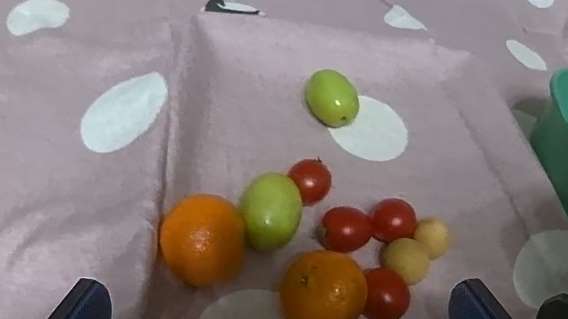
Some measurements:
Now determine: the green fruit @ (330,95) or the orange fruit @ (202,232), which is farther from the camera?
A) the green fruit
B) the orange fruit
A
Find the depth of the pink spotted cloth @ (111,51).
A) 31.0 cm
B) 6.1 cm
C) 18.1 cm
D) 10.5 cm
A
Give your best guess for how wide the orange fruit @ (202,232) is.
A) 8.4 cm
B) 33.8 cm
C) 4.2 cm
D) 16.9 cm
C
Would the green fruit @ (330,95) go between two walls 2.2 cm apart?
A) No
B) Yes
A
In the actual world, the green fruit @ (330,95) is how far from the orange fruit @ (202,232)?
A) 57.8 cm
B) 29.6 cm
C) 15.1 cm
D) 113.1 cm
C
